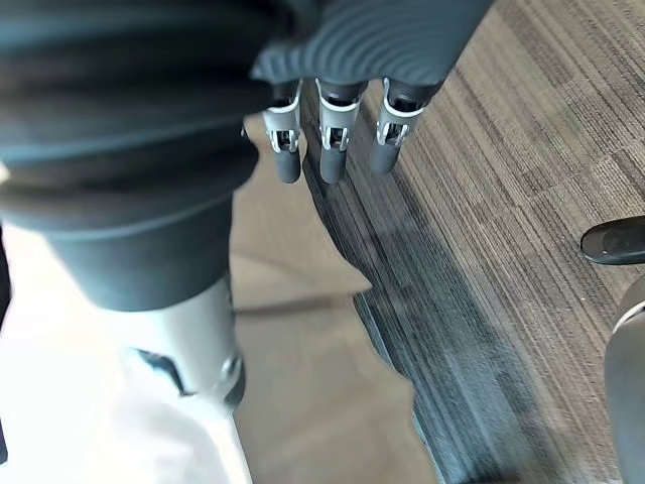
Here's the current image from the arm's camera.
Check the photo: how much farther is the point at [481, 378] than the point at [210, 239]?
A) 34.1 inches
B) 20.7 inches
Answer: B) 20.7 inches
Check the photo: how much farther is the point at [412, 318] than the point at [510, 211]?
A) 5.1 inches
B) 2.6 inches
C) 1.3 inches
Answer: A) 5.1 inches
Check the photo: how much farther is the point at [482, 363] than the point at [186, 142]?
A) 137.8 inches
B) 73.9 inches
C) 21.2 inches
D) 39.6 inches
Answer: C) 21.2 inches
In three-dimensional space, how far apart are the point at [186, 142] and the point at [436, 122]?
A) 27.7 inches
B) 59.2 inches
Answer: A) 27.7 inches
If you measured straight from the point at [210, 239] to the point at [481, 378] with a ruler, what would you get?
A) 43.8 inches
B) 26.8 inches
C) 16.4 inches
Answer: B) 26.8 inches
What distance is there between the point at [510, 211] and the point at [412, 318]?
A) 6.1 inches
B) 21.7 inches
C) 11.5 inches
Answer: C) 11.5 inches
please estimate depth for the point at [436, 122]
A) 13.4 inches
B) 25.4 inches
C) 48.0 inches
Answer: B) 25.4 inches
